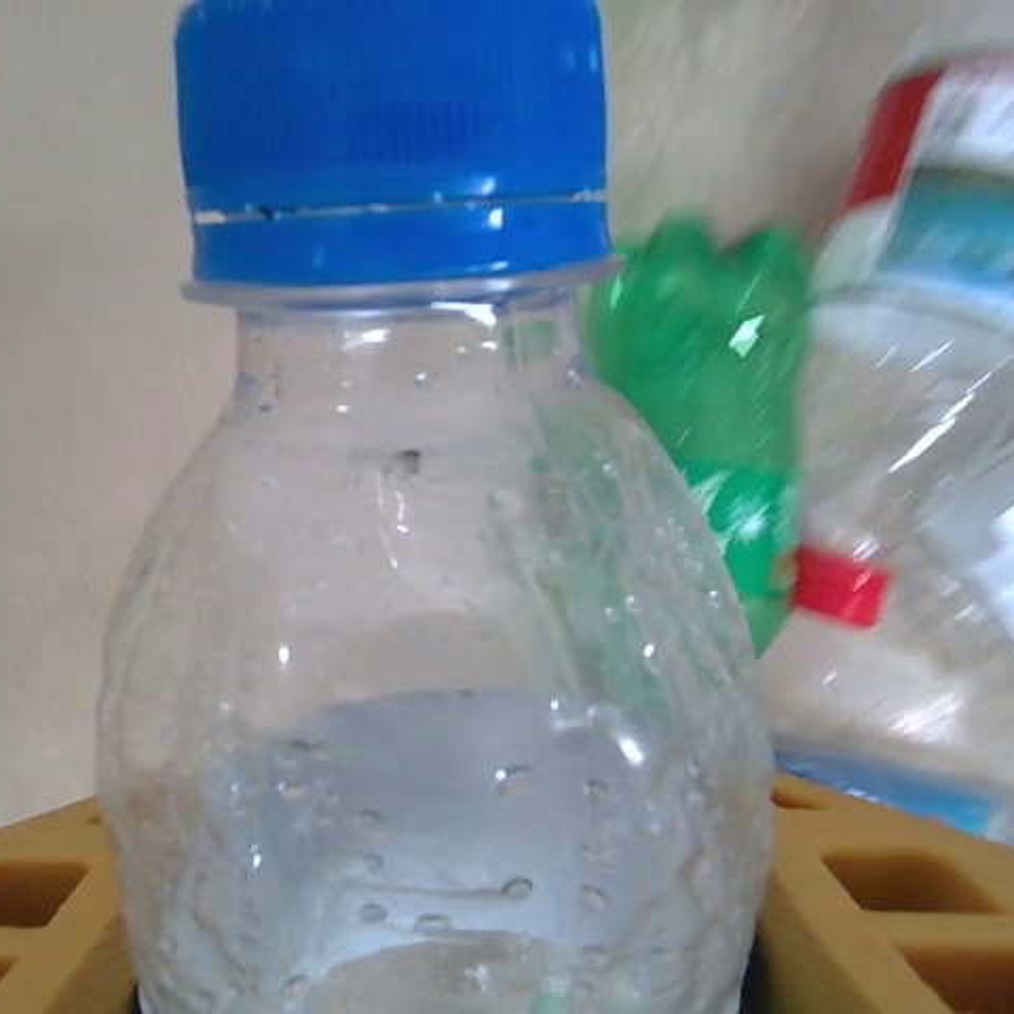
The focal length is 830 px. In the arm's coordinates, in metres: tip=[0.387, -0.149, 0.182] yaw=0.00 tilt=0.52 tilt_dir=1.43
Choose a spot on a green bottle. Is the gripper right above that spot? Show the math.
Green bottle: pixel (698, 336)
Where the gripper would land: (446, 802)
Error right in the picture ≈ 0.075 m
Error up in the picture ≈ 0.084 m
Picture right, in the arm's axes = (cos(yaw), sin(yaw)) = (cos(0.00), sin(0.00)) = (1.000, 0.000)
Picture up, in the arm's axes = (-sin(yaw), cos(yaw)) = (0.000, 1.000)
Move = error right * picture right + error up * picture up = 0.075 * (1.000, 0.000) + 0.084 * (0.000, 1.000) = (0.075, 0.084) m
Target = tip + move = (0.387, -0.149) + (0.075, 0.084) = (0.462, -0.065) m
Length of the move = sqrt(0.075^2 + 0.084^2) = 0.113 m
Lined up (within 0.02 m)? 0.113 >= 0.02, so no
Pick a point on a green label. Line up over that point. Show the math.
Green label: pixel (750, 505)
Where the gripper would land: (446, 802)
Error right in the picture ≈ 0.086 m
Error up in the picture ≈ 0.039 m
Picture right, in the arm's axes = (cos(yaw), sin(yaw)) = (cos(0.00), sin(0.00)) = (1.000, 0.000)
Picture up, in the arm's axes = (-sin(yaw), cos(yaw)) = (0.000, 1.000)
Move = error right * picture right + error up * picture up = 0.086 * (1.000, 0.000) + 0.039 * (0.000, 1.000) = (0.086, 0.039) m
Target = tip + move = (0.387, -0.149) + (0.086, 0.039) = (0.473, -0.110) m
Length of the move = sqrt(0.086^2 + 0.039^2) = 0.094 m
Lined up already (within 0.02 m)? 0.094 >= 0.02, so no
